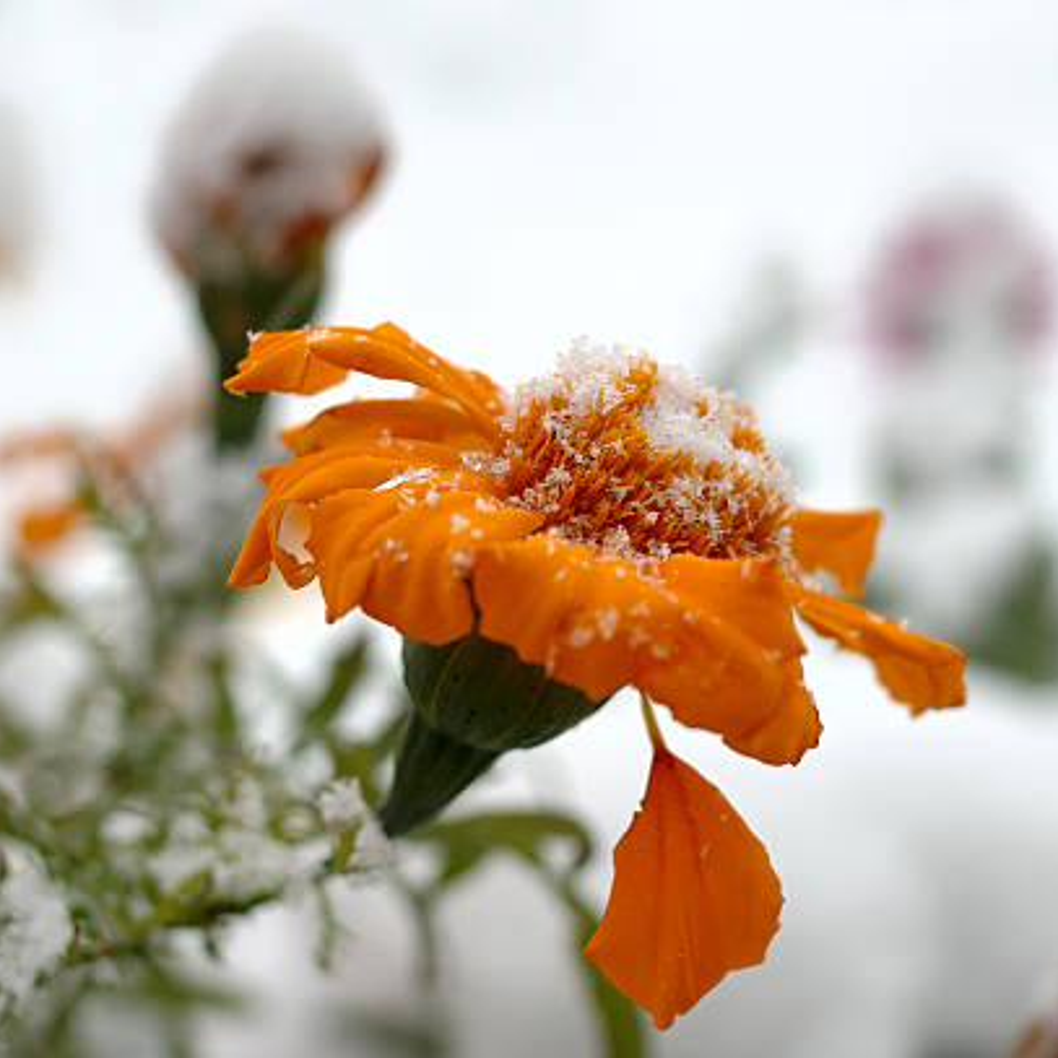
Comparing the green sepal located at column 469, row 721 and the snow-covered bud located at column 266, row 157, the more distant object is the snow-covered bud.
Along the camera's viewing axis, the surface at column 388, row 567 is 0.090 m out.
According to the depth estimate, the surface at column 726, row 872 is 0.096 m from the camera.
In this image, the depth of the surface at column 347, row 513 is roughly 0.094 m.
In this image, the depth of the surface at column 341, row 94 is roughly 0.154 m.
